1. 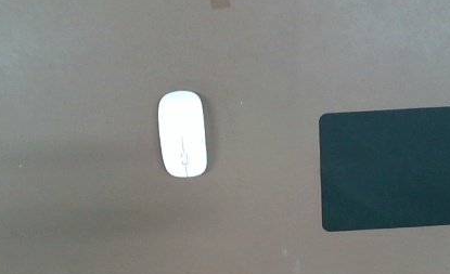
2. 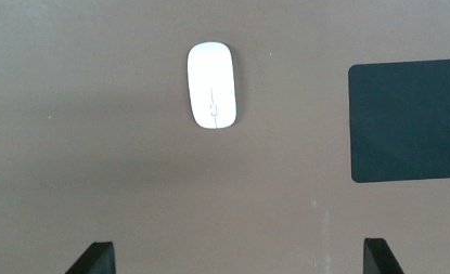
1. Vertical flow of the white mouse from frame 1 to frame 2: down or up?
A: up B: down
A
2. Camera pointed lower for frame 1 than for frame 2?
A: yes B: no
B
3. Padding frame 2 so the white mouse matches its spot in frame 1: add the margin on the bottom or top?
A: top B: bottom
A
